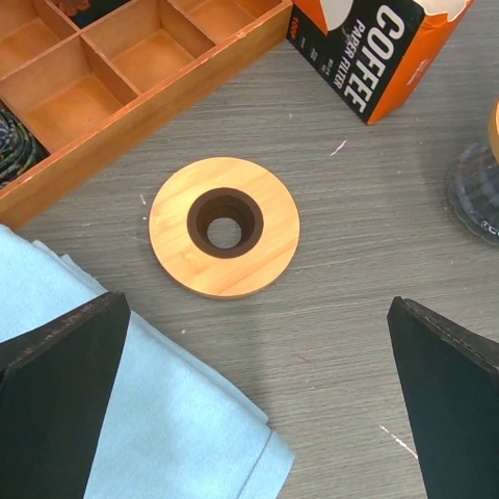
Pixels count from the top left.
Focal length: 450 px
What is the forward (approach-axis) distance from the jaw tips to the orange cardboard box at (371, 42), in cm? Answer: 28.7 cm
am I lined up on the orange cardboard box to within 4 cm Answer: No
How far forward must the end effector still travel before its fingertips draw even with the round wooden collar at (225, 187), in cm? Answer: 19.5 cm
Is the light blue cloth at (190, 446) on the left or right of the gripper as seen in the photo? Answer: Left
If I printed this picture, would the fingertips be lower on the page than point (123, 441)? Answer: No
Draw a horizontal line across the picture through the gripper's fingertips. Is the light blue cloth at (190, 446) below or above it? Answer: Below
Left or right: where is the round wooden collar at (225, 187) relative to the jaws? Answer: Left
